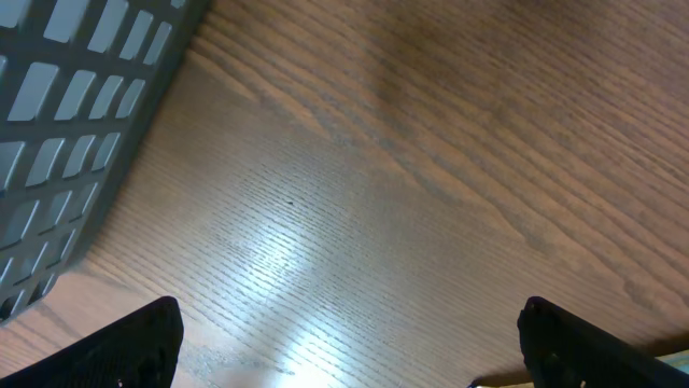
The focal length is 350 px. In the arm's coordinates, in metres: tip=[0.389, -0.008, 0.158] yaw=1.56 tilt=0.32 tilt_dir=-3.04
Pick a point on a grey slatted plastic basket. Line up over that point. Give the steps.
Grey slatted plastic basket: pixel (92, 52)
Spot straight below the gripper: (353, 209)
Error right in the image ≈ -0.115 m
Error up in the image ≈ 0.086 m
Image right, in the arm's axes = (cos(yaw), sin(yaw)) = (cos(1.56), sin(1.56)) = (0.011, 1.000)
Image up, in the arm's axes = (-sin(yaw), cos(yaw)) = (-1.000, 0.011)
Move = error right × image right + error up × image up = -0.115 × (0.011, 1.000) + 0.086 × (-1.000, 0.011) = (-0.087, -0.114) m
Goal = tip + move = (0.389, -0.008) + (-0.087, -0.114) = (0.302, -0.122) m
Distance to move = √((-0.087)² + (-0.114)²) = 0.143 m
Lined up already (within 0.02 m)? 0.143 ≥ 0.02, so no
